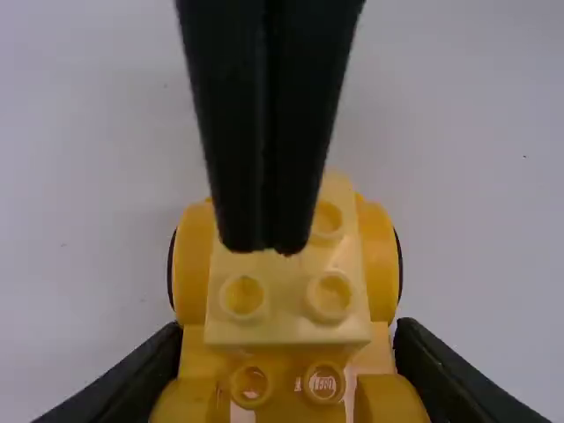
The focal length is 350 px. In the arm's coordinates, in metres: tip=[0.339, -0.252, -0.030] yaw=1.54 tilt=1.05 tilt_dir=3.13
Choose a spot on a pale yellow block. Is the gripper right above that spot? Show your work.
Pale yellow block: pixel (286, 308)
Spot straight below the gripper: (291, 339)
Error right in the image ≈ 0.000 m
Error up in the image ≈ -0.001 m
Image right, in the arm's axes = (cos(yaw), sin(yaw)) = (cos(1.54), sin(1.54)) = (0.031, 1.000)
Image up, in the arm's axes = (-sin(yaw), cos(yaw)) = (-1.000, 0.031)
Move = error right × image right + error up × image up = 0.000 × (0.031, 1.000) + (-0.001) × (-1.000, 0.031) = (0.001, 0.000) m
Target = tip + move = (0.339, -0.252) + (0.001, 0.000) = (0.340, -0.252) m
Distance to move = √(0.001² + 0.000²) = 0.001 m
Lined up (within 0.02 m)? 0.001 < 0.02, so yes
